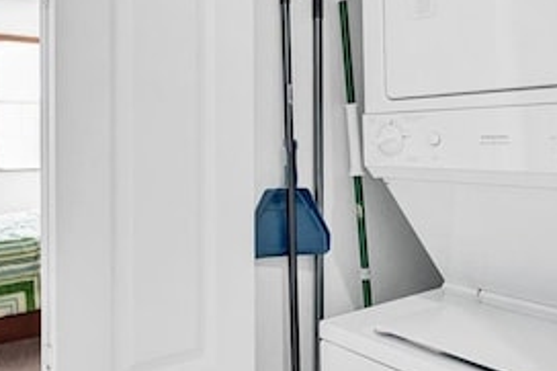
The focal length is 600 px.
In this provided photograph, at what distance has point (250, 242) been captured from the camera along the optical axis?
1.31 m

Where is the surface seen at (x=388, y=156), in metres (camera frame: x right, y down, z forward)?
(0.24, -0.07, 1.44)

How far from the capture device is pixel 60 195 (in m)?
1.02

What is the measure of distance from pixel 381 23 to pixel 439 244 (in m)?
0.54

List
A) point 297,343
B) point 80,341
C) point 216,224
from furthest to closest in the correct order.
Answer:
point 297,343 > point 216,224 > point 80,341

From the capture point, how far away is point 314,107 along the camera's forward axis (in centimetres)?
150

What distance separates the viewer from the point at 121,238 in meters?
1.11

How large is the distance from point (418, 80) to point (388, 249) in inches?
21.3

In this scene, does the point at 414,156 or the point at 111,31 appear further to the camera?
the point at 414,156

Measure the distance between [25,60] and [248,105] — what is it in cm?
511

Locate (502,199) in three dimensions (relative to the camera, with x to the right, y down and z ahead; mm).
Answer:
(444, 24, 1338)

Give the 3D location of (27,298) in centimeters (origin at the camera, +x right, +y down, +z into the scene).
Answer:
(-146, 66, 331)

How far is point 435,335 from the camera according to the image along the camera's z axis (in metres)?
1.26

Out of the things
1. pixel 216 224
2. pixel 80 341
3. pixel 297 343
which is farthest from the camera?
pixel 297 343

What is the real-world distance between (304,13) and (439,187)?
528 mm

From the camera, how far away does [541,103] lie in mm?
1191

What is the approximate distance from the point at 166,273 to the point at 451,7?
31.3 inches

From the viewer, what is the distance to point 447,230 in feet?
4.88

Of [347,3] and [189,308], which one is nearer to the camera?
[189,308]

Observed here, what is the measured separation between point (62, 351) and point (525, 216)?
3.13 ft

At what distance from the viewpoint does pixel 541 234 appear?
4.39 ft

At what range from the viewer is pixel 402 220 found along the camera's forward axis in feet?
5.76

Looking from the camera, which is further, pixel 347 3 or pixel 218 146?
pixel 347 3
